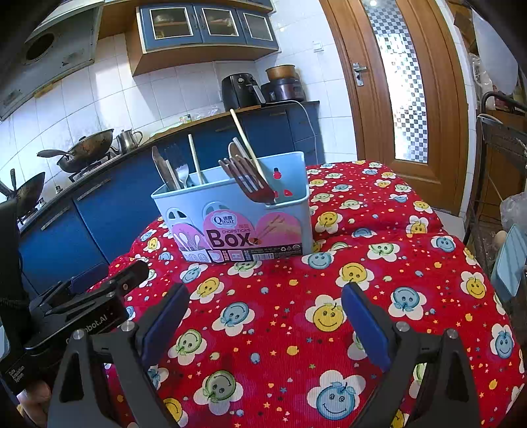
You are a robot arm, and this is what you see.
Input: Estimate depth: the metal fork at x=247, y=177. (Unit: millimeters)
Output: Roughly 172 millimeters.
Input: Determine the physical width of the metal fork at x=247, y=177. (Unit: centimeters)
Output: 2.1 centimeters, roughly.
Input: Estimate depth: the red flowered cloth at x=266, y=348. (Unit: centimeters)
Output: Approximately 14.4 centimeters.
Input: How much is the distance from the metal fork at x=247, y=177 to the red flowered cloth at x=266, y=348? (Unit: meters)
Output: ~0.145 meters
